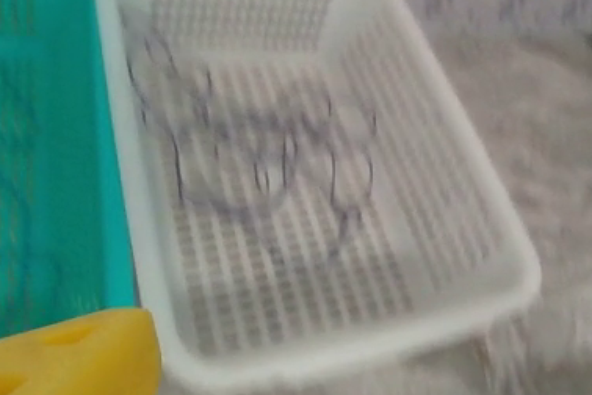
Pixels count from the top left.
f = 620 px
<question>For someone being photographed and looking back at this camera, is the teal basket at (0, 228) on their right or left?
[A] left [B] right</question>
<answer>B</answer>
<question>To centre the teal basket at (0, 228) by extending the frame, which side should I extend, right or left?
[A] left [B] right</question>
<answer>A</answer>
